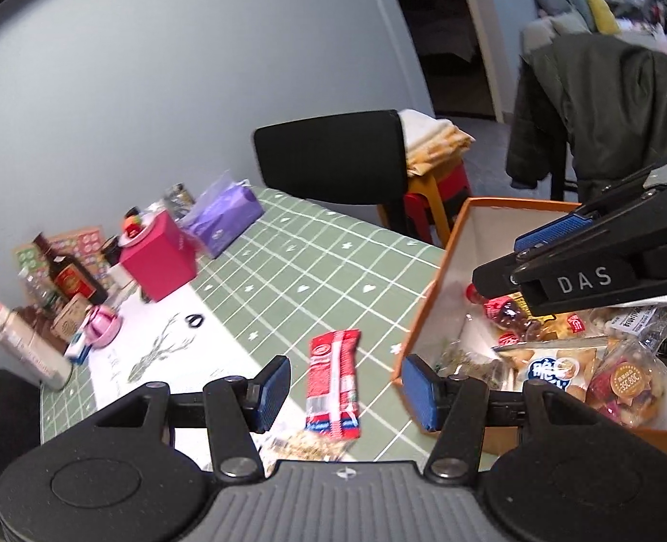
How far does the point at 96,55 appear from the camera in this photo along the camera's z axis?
0.618 metres

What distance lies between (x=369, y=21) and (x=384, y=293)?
3.610 ft

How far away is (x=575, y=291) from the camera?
96mm

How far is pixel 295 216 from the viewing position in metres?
0.686

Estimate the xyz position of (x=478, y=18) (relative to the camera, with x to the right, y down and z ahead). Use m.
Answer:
(0.869, -1.563, 1.667)

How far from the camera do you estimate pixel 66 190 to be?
695 mm

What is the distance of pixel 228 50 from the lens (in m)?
0.829

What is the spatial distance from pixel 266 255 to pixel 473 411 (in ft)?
1.873

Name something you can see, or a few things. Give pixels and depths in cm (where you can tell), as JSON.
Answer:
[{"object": "red cap", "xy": [502, 304]}, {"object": "red snack packet", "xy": [334, 381], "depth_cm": 37.5}]

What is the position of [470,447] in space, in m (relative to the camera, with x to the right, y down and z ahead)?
(0.028, 0.037, 0.065)

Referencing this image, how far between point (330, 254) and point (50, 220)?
72.7 cm

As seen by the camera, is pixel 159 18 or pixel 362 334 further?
pixel 159 18

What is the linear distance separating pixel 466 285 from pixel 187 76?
86.1cm

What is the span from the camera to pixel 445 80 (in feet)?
9.172

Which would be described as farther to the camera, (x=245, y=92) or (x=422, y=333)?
(x=245, y=92)

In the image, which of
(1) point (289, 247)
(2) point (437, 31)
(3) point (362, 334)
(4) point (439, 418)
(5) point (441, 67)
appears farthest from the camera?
(5) point (441, 67)

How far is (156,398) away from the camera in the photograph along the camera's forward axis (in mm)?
85

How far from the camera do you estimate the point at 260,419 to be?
0.321ft
